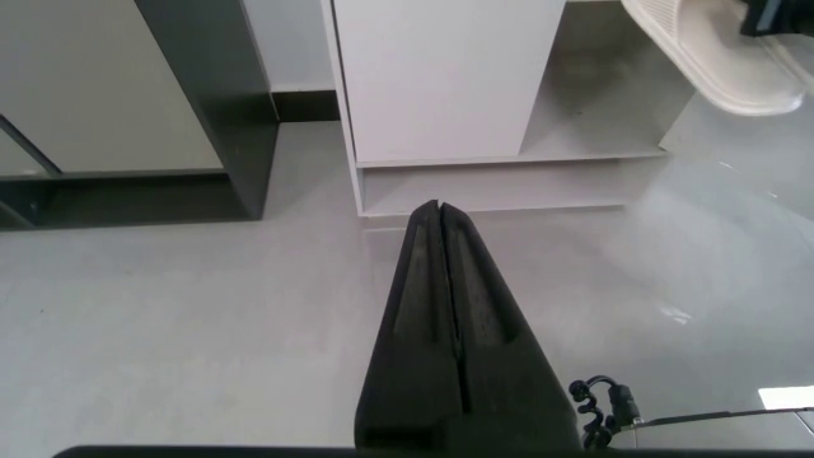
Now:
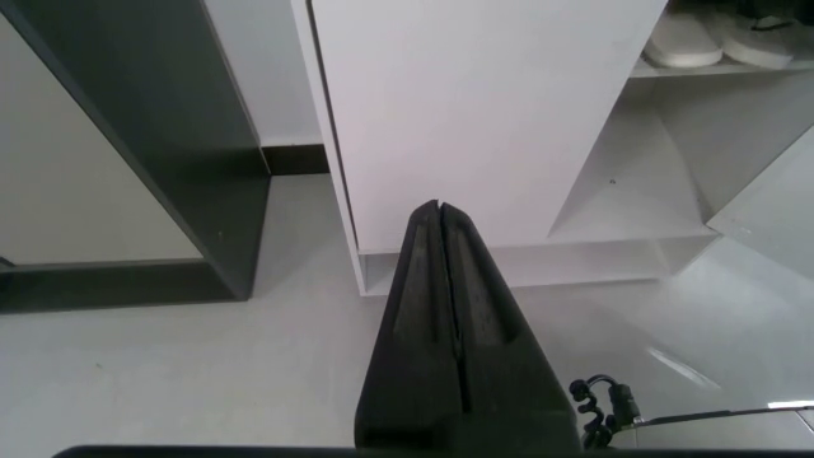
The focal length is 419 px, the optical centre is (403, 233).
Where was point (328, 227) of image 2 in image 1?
[331, 164]
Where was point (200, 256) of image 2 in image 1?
[221, 166]
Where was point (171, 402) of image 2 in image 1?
[193, 301]
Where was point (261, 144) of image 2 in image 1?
[271, 89]
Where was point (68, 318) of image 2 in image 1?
[102, 235]
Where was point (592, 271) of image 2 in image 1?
[563, 198]
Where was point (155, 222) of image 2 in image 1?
[186, 128]
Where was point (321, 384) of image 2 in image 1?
[323, 288]
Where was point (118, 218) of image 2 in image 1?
[156, 123]
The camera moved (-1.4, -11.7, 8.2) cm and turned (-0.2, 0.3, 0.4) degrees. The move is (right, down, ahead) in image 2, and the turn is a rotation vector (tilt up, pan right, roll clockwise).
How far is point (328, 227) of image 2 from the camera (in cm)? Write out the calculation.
Same point in image 1: (331, 164)
Lens distortion: small
With the camera's turn undone = (331, 164) rotated by (0.2, -0.3, -0.4) degrees = (328, 163)
Shift in y = 163 − 227 = -64 px
Pixels from centre = 163 − 233 = -70 px
Depth = (focal length × move down − pixels from centre × move ahead) / shift = (419 × (-11.7) − (-70) × 8.2) / (-64) = (-4902.3 − (-574)) / (-64) = -4328.3 / (-64) = 67.6 cm
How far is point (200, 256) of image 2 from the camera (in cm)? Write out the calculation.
Same point in image 1: (221, 166)
Lens distortion: small
With the camera's turn undone = (221, 166) rotated by (0.2, -0.3, -0.4) degrees = (218, 166)
Shift in y = 166 − 256 = -90 px
Pixels from centre = 166 − 233 = -67 px
Depth = (focal length × move down − pixels from centre × move ahead) / shift = (419 × (-11.7) − (-67) × 8.2) / (-90) = (-4902.3 − (-549.4)) / (-90) = -4352.9 / (-90) = 48.4 cm
